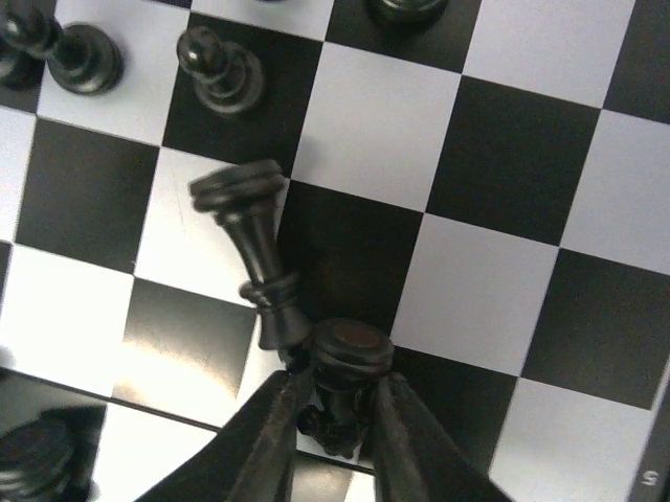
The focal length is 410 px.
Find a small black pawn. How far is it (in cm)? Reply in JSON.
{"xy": [228, 78], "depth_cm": 8.4}
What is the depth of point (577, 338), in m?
0.094
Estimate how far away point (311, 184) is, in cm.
9.4
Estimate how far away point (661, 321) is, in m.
0.093
